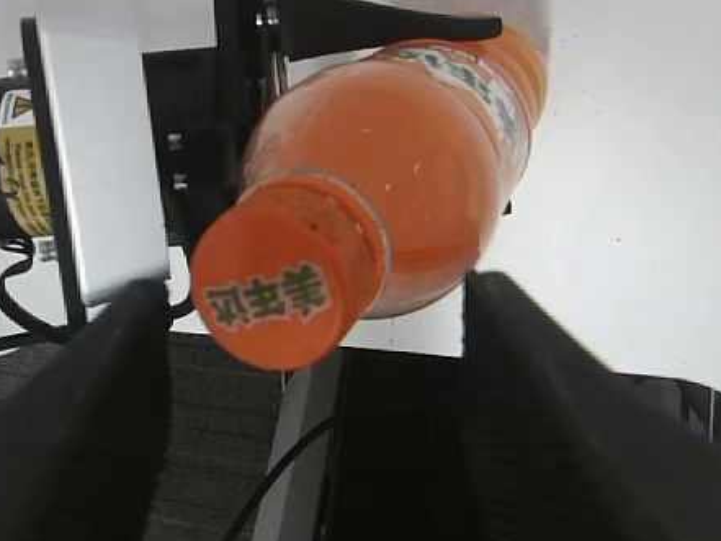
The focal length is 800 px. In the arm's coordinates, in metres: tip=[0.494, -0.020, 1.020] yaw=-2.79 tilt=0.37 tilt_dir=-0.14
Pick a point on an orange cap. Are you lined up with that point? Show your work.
Orange cap: pixel (290, 267)
Spot straight below the gripper: (343, 294)
Offset right in the image ≈ -0.009 m
Offset up in the image ≈ 0.004 m
Image right, in the arm's axes = (cos(yaw), sin(yaw)) = (cos(-2.79), sin(-2.79)) = (-0.939, -0.344)
Image up, in the arm's axes = (-sin(yaw), cos(yaw)) = (0.344, -0.939)
Move = offset right × image right + offset up × image up = -0.009 × (-0.939, -0.344) + 0.004 × (0.344, -0.939) = (0.010, -0.001) m
New position = tip + move = (0.494, -0.020) + (0.010, -0.001) = (0.504, -0.021) m
Distance to move = √(0.010² + (-0.001)²) = 0.010 m
Lined up (within 0.02 m)? 0.010 < 0.02, so yes
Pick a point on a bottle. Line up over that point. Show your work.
Bottle: pixel (383, 169)
Spot straight below the gripper: (343, 294)
Offset right in the image ≈ -0.001 m
Offset up in the image ≈ 0.014 m
Image right, in the arm's axes = (cos(yaw), sin(yaw)) = (cos(-2.79), sin(-2.79)) = (-0.939, -0.344)
Image up, in the arm's axes = (-sin(yaw), cos(yaw)) = (0.344, -0.939)
Move = offset right × image right + offset up × image up = -0.001 × (-0.939, -0.344) + 0.014 × (0.344, -0.939) = (0.006, -0.013) m
New position = tip + move = (0.494, -0.020) + (0.006, -0.013) = (0.500, -0.033) m
Distance to move = √(0.006² + (-0.013)²) = 0.014 m
Lined up before moving (within 0.02 m)? 0.014 < 0.02, so yes
